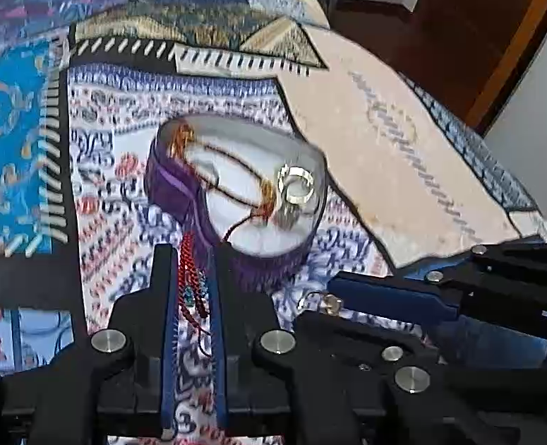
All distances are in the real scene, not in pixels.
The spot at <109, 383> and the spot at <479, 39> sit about 205.0 centimeters from each other.
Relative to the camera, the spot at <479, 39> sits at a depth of 168.2 centimeters.
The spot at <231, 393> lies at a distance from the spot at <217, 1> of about 64.6 centimeters.
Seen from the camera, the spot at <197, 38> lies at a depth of 33.2 centimeters.
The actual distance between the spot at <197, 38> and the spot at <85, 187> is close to 17.5 centimeters.
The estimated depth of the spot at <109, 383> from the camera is 7.5 centimeters.
